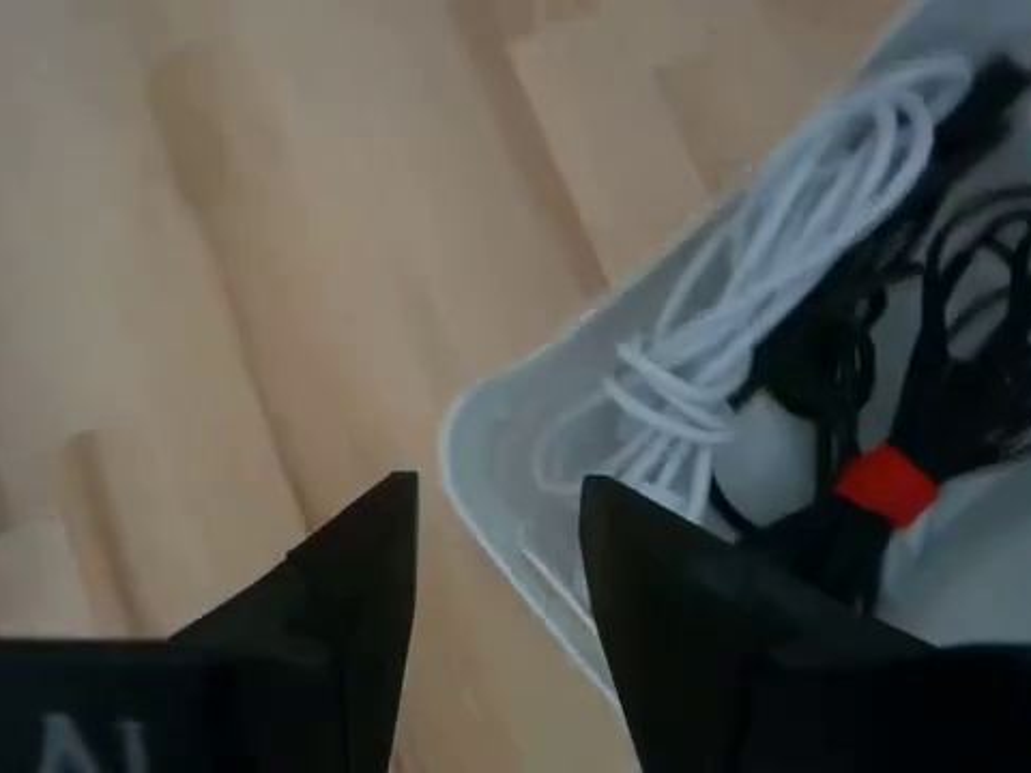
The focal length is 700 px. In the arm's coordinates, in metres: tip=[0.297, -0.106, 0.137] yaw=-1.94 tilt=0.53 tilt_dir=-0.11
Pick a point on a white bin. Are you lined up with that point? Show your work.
White bin: pixel (1017, 578)
Spot straight below the gripper: (538, 510)
Offset right in the picture ≈ 0.147 m
Offset up in the picture ≈ -0.022 m
Picture right, in the arm's axes = (cos(yaw), sin(yaw)) = (cos(-1.94), sin(-1.94)) = (-0.361, -0.933)
Picture up, in the arm's axes = (-sin(yaw), cos(yaw)) = (0.933, -0.361)
Move = offset right · picture right + offset up · picture up = 0.147 · (-0.361, -0.933) + (-0.022) · (0.933, -0.361) = (-0.074, -0.129) m
Target = tip + move = (0.297, -0.106) + (-0.074, -0.129) = (0.223, -0.235) m
Distance to move = √((-0.074)² + (-0.129)²) = 0.149 m
Lined up (within 0.02 m)? 0.149 ≥ 0.02, so no
